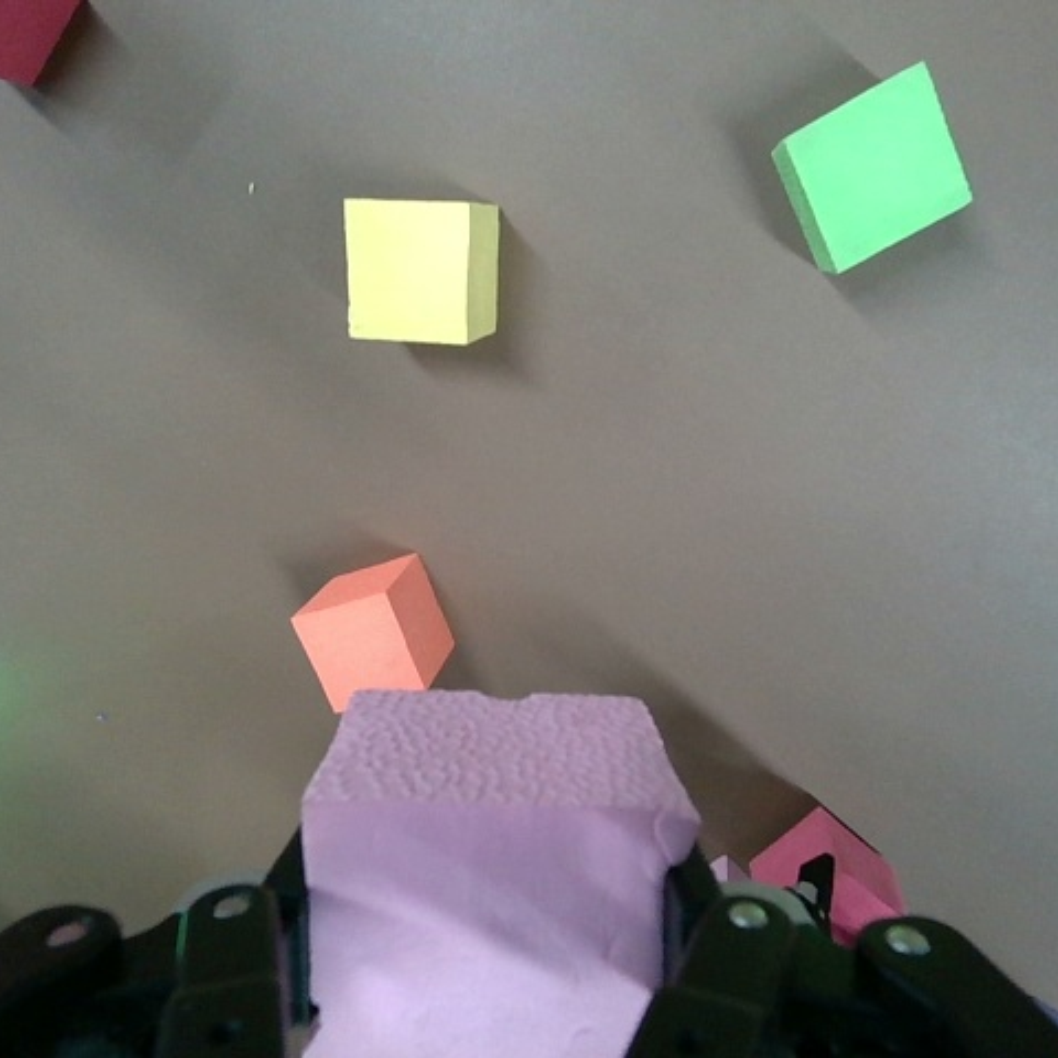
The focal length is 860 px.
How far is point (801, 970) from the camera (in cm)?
10.8
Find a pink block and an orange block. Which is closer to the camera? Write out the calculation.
Pink block: at (483, 849), depth ≈ 12.4 cm
Orange block: at (373, 627), depth ≈ 46.0 cm
Compare the depths: 12.4 < 46.0
Answer: pink block
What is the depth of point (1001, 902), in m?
0.515
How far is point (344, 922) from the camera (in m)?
0.123
